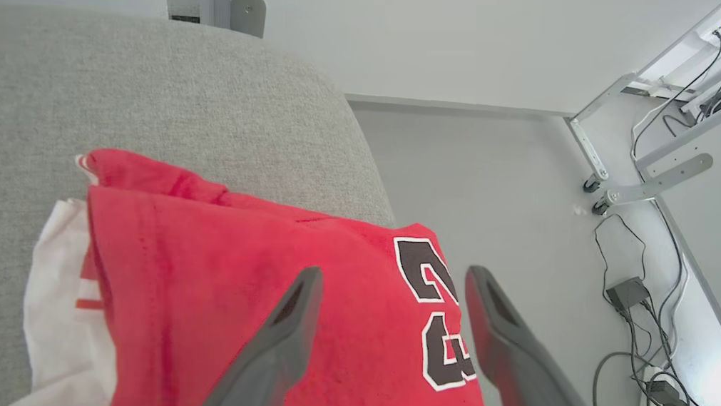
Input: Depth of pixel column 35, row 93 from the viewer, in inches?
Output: About 9.2 inches from the camera.
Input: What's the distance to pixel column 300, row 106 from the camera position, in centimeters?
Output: 31.7 centimeters, roughly.
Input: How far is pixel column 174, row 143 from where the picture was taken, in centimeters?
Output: Around 24.9 centimeters.
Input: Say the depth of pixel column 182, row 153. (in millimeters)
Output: The depth is 246 millimeters.
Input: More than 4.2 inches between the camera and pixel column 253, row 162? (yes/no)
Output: Yes.
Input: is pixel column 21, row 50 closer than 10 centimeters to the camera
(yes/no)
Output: No.
